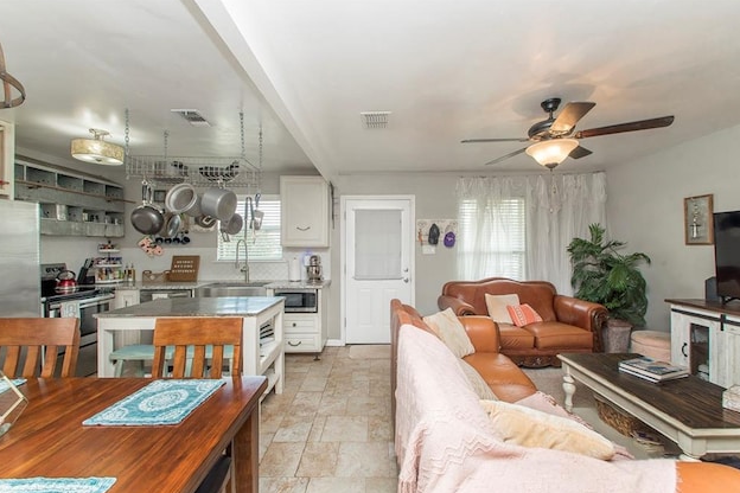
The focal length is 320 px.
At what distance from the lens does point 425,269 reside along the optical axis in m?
4.54

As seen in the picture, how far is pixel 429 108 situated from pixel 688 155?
2943 mm

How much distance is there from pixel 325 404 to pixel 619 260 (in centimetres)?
370

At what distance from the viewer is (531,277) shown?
14.4 feet

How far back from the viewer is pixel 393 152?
3602 mm

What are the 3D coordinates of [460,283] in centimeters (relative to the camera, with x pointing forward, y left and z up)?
(426, -121, -50)

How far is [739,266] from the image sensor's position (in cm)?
254

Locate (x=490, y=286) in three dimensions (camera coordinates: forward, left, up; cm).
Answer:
(419, -158, -52)

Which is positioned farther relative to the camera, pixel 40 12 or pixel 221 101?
pixel 221 101

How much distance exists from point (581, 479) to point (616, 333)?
350 centimetres

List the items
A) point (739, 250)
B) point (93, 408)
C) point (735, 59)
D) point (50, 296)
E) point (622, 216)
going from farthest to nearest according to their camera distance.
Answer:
1. point (622, 216)
2. point (50, 296)
3. point (739, 250)
4. point (735, 59)
5. point (93, 408)

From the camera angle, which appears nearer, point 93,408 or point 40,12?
point 93,408

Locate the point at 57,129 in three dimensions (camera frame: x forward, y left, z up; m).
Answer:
(2.97, 2.90, 1.08)

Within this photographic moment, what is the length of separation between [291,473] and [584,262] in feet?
14.1

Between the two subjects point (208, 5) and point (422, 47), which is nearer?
point (208, 5)

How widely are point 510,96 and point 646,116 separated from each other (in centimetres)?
136

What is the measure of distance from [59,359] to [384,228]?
3886 mm

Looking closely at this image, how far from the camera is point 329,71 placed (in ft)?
6.48

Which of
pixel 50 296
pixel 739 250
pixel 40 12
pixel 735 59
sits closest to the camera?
pixel 40 12

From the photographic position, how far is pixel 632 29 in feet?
5.30

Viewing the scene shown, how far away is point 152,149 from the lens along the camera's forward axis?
354cm

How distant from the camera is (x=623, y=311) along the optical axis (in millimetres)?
3697

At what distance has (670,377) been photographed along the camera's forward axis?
2.03 m
